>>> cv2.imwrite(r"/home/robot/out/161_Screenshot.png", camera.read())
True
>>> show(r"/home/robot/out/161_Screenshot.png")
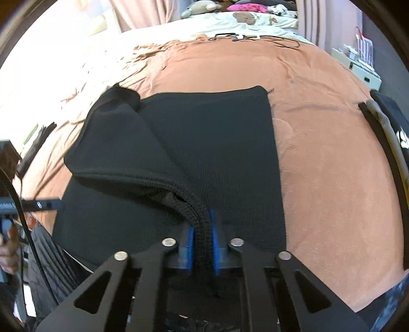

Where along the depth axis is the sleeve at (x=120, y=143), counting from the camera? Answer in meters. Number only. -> 0.183
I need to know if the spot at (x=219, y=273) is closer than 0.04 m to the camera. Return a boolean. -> false
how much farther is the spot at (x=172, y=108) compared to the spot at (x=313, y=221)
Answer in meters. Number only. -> 0.097
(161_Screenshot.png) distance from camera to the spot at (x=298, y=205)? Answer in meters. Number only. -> 0.160
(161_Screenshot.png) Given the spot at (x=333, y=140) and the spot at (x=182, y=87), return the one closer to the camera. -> spot at (x=333, y=140)
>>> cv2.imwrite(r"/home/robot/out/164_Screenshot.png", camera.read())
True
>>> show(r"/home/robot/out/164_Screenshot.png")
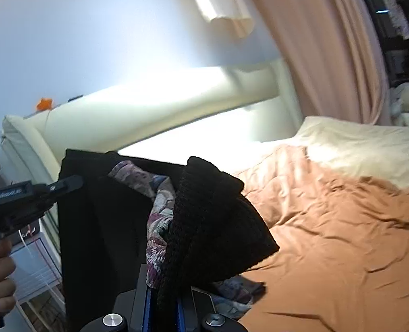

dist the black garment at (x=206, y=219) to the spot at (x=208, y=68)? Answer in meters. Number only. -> 1.335
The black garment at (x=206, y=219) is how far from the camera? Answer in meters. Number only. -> 0.090
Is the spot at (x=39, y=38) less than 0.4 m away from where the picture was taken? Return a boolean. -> false
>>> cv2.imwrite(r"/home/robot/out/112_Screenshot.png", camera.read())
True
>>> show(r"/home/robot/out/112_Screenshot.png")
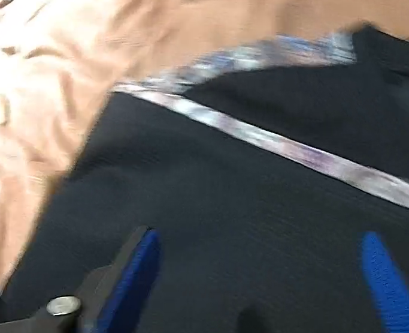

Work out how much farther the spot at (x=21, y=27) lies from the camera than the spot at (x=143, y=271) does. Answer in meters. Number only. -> 0.333
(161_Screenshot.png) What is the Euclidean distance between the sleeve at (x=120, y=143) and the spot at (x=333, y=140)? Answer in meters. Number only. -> 0.310
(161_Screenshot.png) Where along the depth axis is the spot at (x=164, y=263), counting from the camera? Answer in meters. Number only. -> 0.067
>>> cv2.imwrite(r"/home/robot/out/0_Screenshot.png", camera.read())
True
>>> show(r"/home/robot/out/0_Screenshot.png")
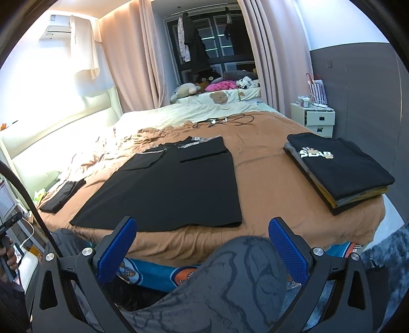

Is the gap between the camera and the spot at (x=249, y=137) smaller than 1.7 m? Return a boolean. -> true
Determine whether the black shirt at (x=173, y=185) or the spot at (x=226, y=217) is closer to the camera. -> spot at (x=226, y=217)
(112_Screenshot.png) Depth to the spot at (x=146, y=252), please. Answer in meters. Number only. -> 0.107
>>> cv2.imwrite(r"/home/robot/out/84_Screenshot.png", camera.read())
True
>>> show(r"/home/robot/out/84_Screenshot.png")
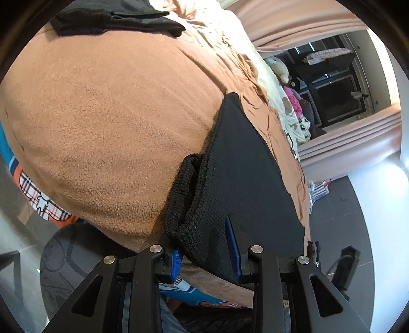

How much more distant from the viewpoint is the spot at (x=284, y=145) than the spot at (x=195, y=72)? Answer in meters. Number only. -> 0.506
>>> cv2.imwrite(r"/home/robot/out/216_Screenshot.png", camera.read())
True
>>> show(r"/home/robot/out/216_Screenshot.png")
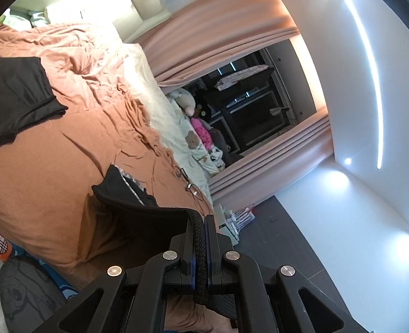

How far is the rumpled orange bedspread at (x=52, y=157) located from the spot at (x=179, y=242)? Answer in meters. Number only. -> 0.387
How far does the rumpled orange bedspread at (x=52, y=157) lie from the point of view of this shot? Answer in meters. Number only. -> 0.291
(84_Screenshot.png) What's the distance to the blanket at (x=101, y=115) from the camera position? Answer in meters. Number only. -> 0.090
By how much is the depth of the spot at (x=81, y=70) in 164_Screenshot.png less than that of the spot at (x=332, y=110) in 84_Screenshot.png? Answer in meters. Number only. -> 0.829
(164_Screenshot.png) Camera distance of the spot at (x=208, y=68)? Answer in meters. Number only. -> 1.312
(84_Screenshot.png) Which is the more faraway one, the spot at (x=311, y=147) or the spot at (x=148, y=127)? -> spot at (x=311, y=147)
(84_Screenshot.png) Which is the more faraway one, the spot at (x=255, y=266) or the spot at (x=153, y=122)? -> spot at (x=153, y=122)
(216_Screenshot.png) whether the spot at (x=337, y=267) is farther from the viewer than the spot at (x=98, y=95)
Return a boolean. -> true
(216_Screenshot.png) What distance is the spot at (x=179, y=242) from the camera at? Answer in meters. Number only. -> 0.090
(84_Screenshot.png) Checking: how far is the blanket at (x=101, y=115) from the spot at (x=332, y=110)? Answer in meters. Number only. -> 2.999
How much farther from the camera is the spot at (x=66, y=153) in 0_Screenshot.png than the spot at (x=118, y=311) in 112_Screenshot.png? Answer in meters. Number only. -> 0.921
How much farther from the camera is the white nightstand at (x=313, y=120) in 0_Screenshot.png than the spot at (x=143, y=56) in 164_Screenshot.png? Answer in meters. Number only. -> 0.234
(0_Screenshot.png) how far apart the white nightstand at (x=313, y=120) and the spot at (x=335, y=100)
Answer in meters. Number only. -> 0.390
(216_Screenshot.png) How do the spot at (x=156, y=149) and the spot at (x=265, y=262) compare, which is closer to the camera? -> spot at (x=156, y=149)
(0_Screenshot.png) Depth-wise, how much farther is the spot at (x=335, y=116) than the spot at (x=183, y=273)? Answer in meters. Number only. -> 0.861
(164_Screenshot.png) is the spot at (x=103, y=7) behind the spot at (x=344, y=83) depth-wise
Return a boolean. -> false
